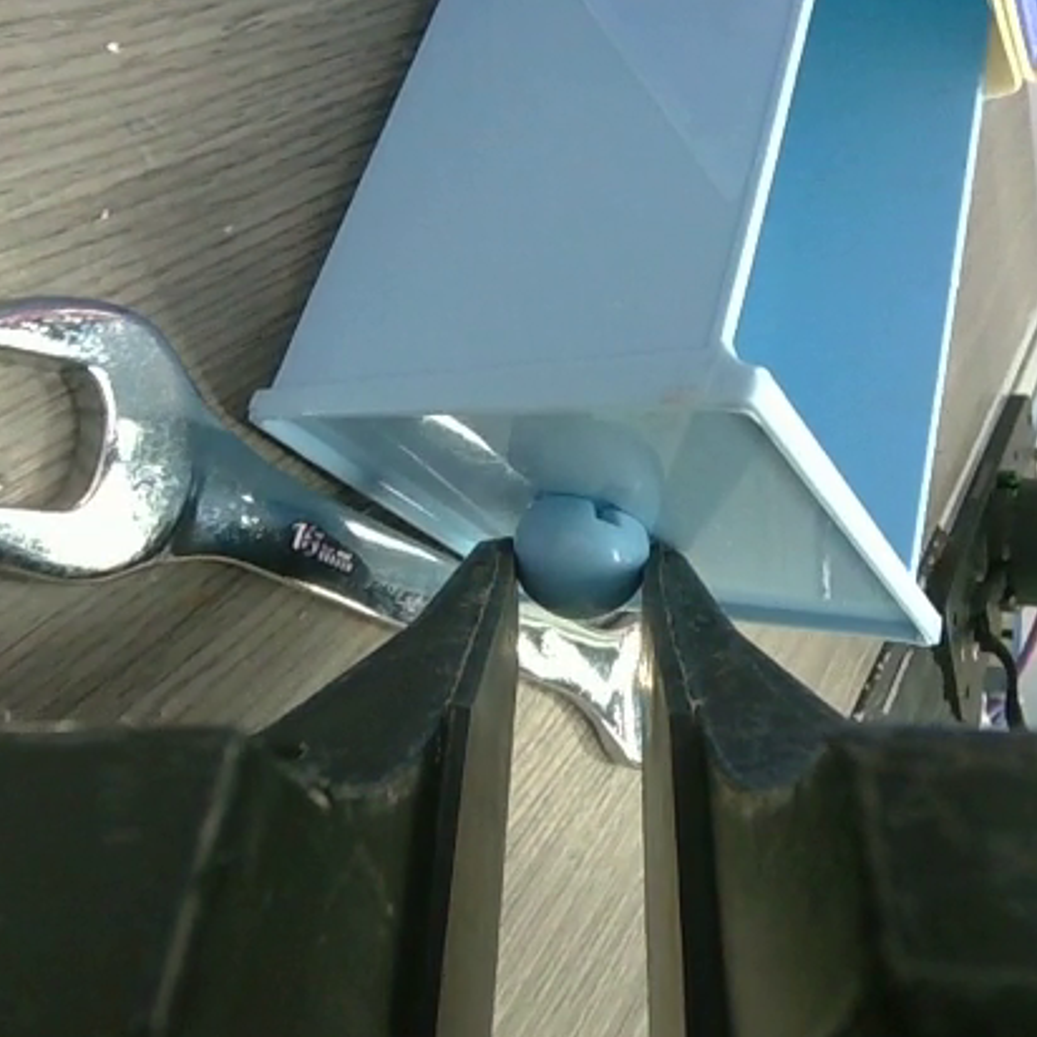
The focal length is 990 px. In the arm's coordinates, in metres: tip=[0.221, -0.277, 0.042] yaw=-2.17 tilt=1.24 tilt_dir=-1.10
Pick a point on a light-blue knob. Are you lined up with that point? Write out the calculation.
Light-blue knob: pixel (580, 549)
Where the gripper would land if lowered vertically: (570, 567)
Offset right in the image: about -0.018 m
Offset up in the image: about 0.003 m
Image right, in the arm's axes = (cos(yaw), sin(yaw)) = (cos(-2.17), sin(-2.17)) = (-0.564, -0.826)
Image up, in the arm's axes = (-sin(yaw), cos(yaw)) = (0.826, -0.564)
Move = offset right * image right + offset up * image up = -0.018 * (-0.564, -0.826) + 0.003 * (0.826, -0.564) = (0.013, 0.013) m
Goal = tip + move = (0.221, -0.277) + (0.013, 0.013) = (0.234, -0.264) m
Distance to move = sqrt(0.013^2 + 0.013^2) = 0.018 m
Lined up (within 0.02 m)? 0.018 < 0.02, so yes
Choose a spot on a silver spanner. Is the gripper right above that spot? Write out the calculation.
Silver spanner: pixel (177, 489)
Where the gripper would land if lowered vertically: (570, 567)
Offset right in the image: about -0.048 m
Offset up in the image: about 0.010 m
Image right, in the arm's axes = (cos(yaw), sin(yaw)) = (cos(-2.17), sin(-2.17)) = (-0.564, -0.826)
Image up, in the arm's axes = (-sin(yaw), cos(yaw)) = (0.826, -0.564)
Move = offset right * image right + offset up * image up = -0.048 * (-0.564, -0.826) + 0.010 * (0.826, -0.564) = (0.035, 0.034) m
Goal = tip + move = (0.221, -0.277) + (0.035, 0.034) = (0.256, -0.243) m
Distance to move = sqrt(0.035^2 + 0.034^2) = 0.049 m
Lined up (within 0.02 m)? 0.049 >= 0.02, so no
